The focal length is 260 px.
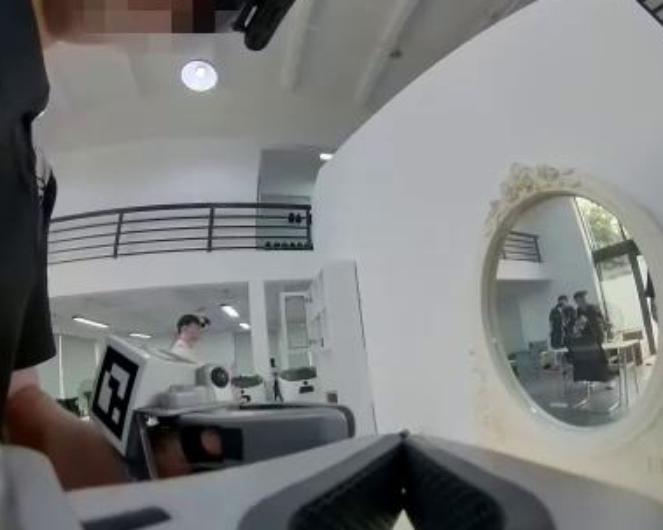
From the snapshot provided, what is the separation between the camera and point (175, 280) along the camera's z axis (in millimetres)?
3893

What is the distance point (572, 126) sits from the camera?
0.42 m

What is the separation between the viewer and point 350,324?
6.663 ft

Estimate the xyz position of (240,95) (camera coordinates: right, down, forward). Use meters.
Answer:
(-1.785, -3.066, 4.680)

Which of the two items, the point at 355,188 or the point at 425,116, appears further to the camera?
the point at 355,188

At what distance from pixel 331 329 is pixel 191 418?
1.93 meters

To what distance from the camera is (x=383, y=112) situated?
5.368 feet

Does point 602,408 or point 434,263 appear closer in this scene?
point 602,408

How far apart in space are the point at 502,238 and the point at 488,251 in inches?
2.14

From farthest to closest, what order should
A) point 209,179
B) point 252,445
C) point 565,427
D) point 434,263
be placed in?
point 209,179 → point 434,263 → point 565,427 → point 252,445

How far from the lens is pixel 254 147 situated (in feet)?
16.53

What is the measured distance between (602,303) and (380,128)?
1664 mm

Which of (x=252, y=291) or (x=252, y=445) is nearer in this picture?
(x=252, y=445)

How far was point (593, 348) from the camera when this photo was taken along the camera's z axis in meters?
0.36

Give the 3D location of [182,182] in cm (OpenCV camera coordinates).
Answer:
(-260.5, -143.5, 460.4)

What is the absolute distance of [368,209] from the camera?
6.069 feet

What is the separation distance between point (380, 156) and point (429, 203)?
73.4 cm

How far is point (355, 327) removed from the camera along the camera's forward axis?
2.02 m

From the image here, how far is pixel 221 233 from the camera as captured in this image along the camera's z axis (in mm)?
4332

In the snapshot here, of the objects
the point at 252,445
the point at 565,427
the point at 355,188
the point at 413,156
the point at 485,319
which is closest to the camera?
the point at 252,445

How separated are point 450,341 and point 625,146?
2.717 feet

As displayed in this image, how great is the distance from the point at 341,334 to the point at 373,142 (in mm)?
1417

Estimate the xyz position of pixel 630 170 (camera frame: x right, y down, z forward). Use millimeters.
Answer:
(543, -219, 294)
